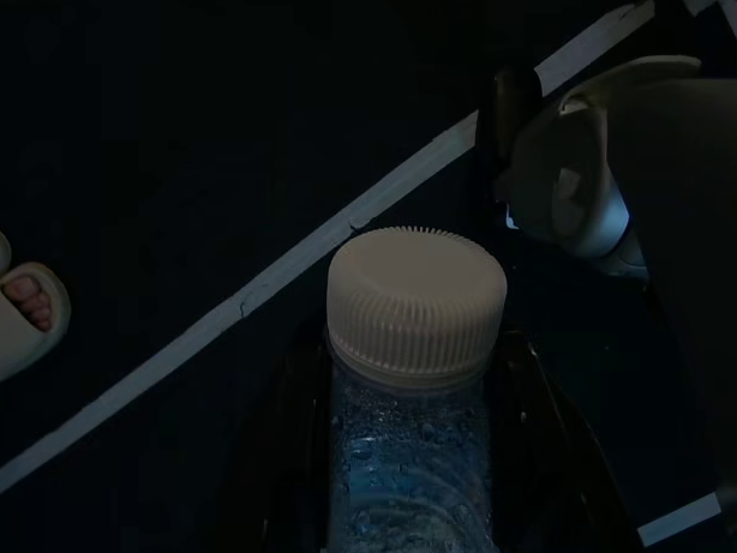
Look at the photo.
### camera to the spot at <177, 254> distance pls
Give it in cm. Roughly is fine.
63 centimeters

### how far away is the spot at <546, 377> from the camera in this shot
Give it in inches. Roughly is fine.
3 inches

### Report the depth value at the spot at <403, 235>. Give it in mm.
82 millimeters

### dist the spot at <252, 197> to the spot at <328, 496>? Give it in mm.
573 millimeters

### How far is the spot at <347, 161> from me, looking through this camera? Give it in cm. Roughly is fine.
60 centimeters

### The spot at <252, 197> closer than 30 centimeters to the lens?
Nope

